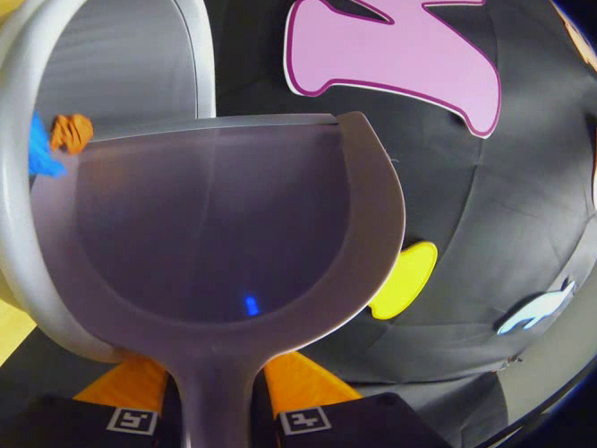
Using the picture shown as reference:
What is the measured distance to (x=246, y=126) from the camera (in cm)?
16.6

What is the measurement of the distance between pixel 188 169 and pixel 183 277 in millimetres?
69

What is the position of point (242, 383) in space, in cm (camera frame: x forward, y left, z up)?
(9.1, 1.6, -6.7)

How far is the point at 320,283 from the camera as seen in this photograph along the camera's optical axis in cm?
14.7

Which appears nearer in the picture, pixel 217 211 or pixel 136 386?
pixel 136 386

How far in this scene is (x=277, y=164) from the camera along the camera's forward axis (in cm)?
16.3

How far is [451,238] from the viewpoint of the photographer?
1.187 ft

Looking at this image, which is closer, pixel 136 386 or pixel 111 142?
pixel 136 386

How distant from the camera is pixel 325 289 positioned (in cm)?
14.2

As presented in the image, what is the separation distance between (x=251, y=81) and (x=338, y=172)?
0.577 ft

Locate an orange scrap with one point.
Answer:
(72, 133)

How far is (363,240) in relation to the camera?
14.9cm

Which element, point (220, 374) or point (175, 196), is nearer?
point (220, 374)

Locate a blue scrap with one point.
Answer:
(42, 150)

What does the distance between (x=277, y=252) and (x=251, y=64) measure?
23.2 cm

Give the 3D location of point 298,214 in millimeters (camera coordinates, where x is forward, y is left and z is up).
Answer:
(157, 0, 6)

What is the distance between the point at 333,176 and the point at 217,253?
8.3 centimetres

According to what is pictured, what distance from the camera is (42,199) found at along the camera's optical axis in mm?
104

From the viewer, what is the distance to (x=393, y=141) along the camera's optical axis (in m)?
0.299
